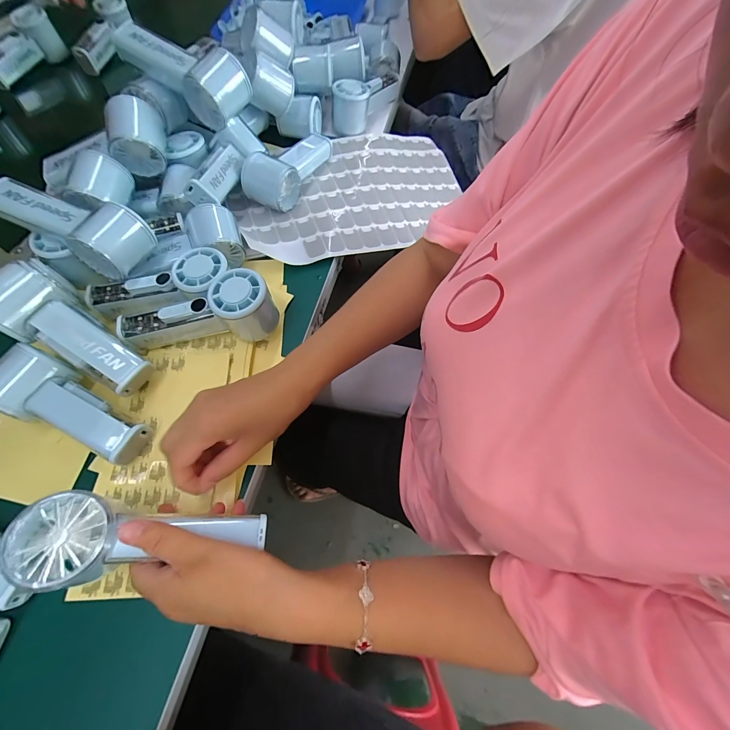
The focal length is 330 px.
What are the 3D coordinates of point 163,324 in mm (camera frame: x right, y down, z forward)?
(-204, -41, 328)

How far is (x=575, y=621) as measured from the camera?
20.3cm

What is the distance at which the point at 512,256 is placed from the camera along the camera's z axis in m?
0.22

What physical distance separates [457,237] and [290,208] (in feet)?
0.85

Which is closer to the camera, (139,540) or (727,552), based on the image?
(727,552)

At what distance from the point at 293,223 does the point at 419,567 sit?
42.4 centimetres

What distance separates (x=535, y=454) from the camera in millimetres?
200

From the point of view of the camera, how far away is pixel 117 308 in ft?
1.16

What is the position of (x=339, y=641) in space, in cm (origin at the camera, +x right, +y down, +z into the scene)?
(-1.7, 17.8, 20.7)

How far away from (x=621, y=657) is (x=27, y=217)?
582 millimetres

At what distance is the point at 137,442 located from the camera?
0.30m

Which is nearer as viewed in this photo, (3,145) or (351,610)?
(351,610)

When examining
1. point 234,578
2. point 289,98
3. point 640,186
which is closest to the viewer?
point 640,186

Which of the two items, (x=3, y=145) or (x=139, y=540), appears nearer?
(x=139, y=540)

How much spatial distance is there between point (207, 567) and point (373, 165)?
548 mm

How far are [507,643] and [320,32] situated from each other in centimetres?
95.0

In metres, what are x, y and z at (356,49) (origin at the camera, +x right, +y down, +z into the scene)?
(-0.014, -0.502, 0.532)

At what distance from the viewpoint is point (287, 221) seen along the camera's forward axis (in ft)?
1.47

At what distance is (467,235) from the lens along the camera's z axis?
0.964 ft

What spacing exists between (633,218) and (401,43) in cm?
75.2

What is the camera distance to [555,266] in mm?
203

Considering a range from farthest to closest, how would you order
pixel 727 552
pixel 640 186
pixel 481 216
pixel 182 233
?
pixel 182 233 → pixel 481 216 → pixel 640 186 → pixel 727 552

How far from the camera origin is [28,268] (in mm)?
291
